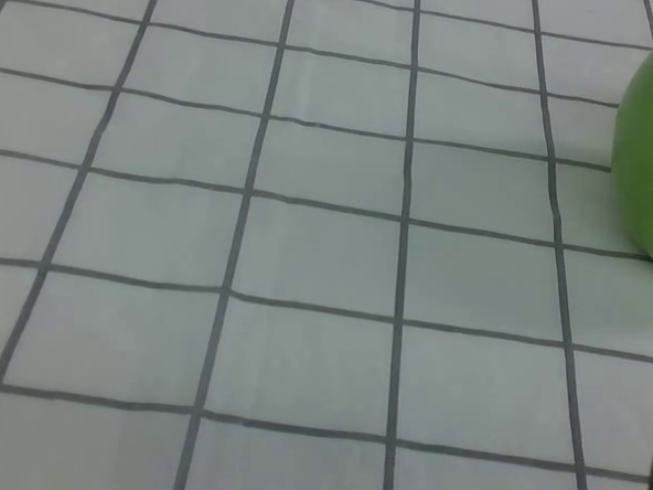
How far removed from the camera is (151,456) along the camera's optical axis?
23.3 cm

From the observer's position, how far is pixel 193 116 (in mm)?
325

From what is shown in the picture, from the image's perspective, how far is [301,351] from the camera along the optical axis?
10.25 inches

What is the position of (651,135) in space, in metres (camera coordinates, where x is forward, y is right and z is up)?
(0.278, 0.091, 0.031)

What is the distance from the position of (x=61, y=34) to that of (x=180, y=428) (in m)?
0.168

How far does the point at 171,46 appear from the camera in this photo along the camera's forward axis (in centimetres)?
35.1

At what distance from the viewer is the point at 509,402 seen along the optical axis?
0.257 metres

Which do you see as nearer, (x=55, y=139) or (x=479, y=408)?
(x=479, y=408)

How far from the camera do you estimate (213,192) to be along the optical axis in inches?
11.81

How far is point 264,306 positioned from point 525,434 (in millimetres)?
77

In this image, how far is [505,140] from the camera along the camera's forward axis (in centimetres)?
33.8

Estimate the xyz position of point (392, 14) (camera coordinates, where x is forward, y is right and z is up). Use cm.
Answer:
(38.5, 2.5, 8.9)

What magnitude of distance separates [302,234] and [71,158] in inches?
2.91

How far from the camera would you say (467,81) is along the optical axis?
359mm

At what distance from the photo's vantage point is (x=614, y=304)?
288mm

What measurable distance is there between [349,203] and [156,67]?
0.289 feet

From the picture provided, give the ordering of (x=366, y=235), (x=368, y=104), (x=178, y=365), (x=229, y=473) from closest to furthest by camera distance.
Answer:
(x=229, y=473)
(x=178, y=365)
(x=366, y=235)
(x=368, y=104)

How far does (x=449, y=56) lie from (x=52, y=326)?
185mm

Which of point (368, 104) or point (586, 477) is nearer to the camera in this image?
point (586, 477)

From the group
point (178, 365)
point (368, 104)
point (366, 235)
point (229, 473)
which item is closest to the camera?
point (229, 473)

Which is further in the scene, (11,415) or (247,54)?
(247,54)

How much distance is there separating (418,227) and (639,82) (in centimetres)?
7.7

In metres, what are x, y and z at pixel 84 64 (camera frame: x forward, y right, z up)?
(0.337, -0.081, 0.060)
